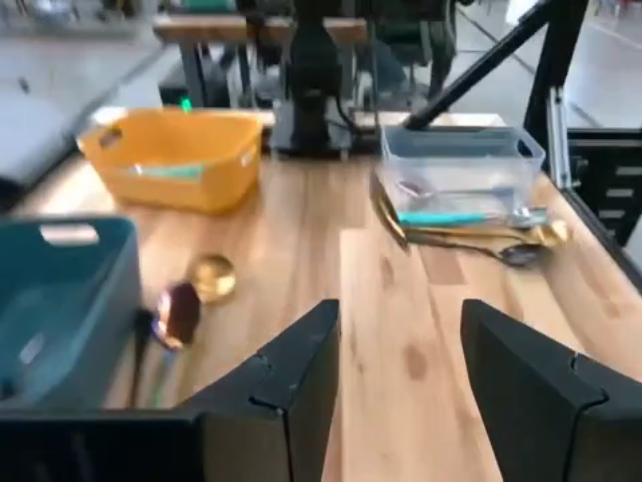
Are my fingertips within 0.6 m of the teal handle @ (409, 218)?
Yes.
